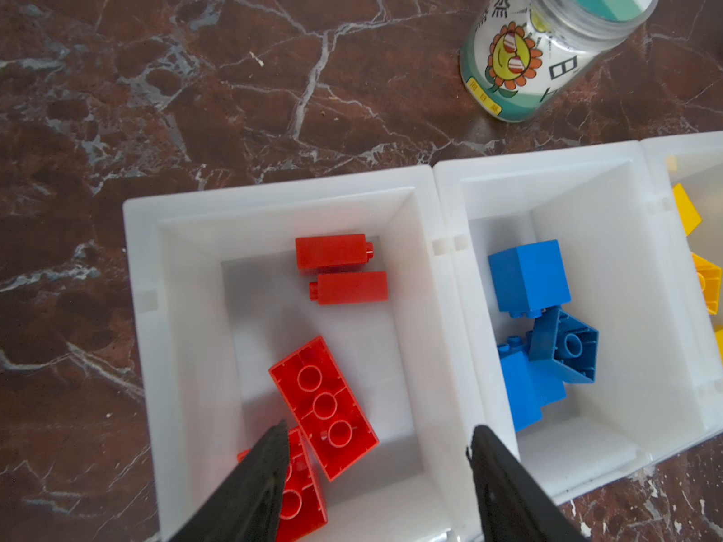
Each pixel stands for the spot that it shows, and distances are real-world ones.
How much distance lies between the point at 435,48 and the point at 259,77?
0.444ft

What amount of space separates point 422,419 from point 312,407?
0.209ft

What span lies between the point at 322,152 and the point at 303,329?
0.364 feet

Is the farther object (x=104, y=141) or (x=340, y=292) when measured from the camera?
(x=104, y=141)

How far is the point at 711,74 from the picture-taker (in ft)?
0.919

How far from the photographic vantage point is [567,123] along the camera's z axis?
0.245m

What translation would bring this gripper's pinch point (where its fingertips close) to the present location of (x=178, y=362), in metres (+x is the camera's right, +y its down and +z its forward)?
(-0.070, -0.020, 0.019)

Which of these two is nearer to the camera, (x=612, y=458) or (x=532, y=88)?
(x=612, y=458)

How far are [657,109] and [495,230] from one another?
0.690 feet

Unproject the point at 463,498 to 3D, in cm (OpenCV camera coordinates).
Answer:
(4.6, 9.5, 13.5)

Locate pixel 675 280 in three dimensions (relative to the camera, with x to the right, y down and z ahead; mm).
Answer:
(161, 4, 146)

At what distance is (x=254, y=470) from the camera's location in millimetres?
75

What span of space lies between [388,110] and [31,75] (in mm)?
215

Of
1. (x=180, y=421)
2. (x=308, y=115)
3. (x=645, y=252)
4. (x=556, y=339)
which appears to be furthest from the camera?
(x=308, y=115)

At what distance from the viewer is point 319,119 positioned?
21.2 centimetres

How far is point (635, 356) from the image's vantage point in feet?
0.541

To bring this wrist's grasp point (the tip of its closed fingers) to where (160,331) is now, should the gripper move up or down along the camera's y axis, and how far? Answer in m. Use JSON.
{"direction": "up", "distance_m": 0.030}

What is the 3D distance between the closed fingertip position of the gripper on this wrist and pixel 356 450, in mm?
84

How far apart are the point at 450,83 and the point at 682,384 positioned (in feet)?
0.750

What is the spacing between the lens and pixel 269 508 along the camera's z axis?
3.27 inches

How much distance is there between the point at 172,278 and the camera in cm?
11.8

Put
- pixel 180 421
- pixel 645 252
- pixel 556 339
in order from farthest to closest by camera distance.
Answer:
1. pixel 556 339
2. pixel 645 252
3. pixel 180 421

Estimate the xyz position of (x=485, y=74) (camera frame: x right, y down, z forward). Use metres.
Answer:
(0.088, -0.131, 0.211)

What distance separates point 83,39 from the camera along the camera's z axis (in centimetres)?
19.7

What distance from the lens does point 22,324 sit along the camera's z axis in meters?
0.174

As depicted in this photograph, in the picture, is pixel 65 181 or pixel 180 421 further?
pixel 65 181

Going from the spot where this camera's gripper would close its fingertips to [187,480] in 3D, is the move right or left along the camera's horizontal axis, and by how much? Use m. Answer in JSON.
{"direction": "left", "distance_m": 0.063}
